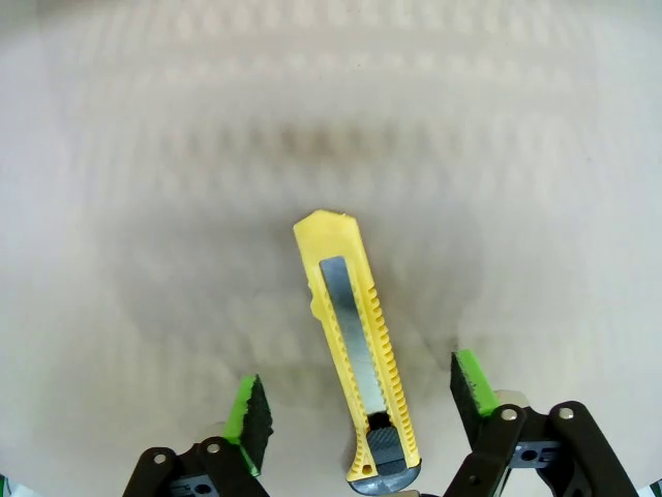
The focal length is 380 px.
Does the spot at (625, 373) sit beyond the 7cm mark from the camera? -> yes
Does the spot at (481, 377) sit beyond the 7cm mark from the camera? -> yes
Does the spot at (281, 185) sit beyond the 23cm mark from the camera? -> no
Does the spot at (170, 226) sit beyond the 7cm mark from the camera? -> yes
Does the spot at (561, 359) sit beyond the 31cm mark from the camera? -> no
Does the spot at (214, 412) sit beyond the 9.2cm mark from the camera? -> yes
